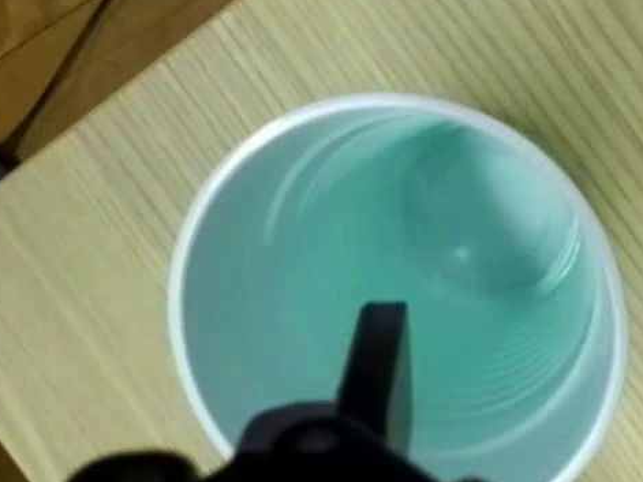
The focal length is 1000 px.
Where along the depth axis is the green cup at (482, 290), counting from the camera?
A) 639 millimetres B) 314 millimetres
B
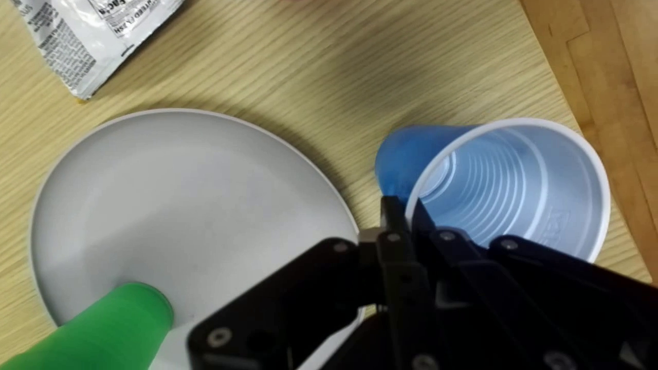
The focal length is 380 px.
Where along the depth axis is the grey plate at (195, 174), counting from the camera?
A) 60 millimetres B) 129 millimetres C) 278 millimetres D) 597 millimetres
C
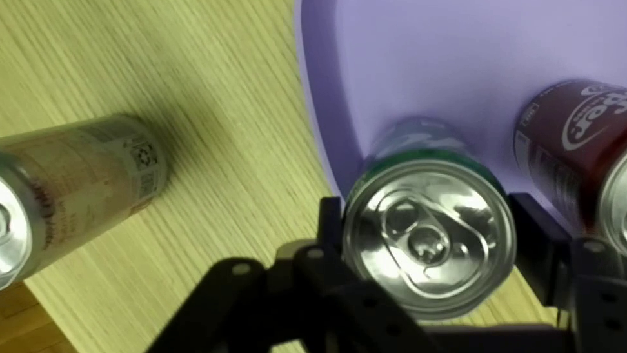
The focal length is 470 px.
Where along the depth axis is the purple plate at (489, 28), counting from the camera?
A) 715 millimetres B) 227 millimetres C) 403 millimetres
B
